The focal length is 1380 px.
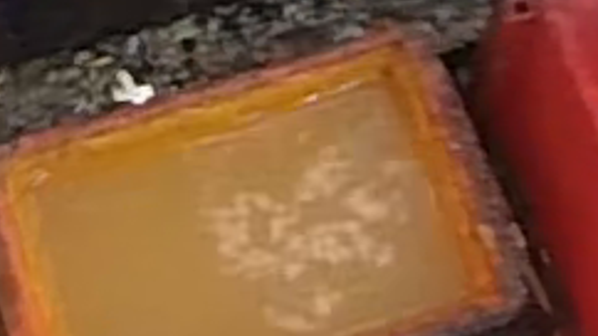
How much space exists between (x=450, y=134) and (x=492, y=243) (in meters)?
0.050

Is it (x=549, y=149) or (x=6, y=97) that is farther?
(x=6, y=97)

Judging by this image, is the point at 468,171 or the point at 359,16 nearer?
the point at 468,171

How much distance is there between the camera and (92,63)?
2.163ft

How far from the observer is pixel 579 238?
579mm

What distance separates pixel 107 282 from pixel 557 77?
20.2cm

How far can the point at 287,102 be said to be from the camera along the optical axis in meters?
0.588

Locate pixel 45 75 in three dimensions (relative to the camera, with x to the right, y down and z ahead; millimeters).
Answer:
(-121, -44, 660)

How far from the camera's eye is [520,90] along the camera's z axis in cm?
58.7

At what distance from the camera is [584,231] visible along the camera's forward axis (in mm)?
572

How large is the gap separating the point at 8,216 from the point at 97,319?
0.187ft

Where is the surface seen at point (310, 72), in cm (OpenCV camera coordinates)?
(0.5, -4.1, 59.6)

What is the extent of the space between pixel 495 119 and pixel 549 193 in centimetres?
4.4

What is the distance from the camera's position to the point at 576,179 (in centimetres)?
56.4

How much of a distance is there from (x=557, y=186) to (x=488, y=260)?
0.143 ft

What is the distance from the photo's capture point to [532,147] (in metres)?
0.596

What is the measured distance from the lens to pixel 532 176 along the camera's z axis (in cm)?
61.0

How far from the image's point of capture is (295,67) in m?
0.598

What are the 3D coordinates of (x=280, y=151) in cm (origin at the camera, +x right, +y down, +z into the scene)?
(-0.8, -0.7, 58.4)

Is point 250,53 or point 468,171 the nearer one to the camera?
point 468,171

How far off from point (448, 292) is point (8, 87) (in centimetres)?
23.1
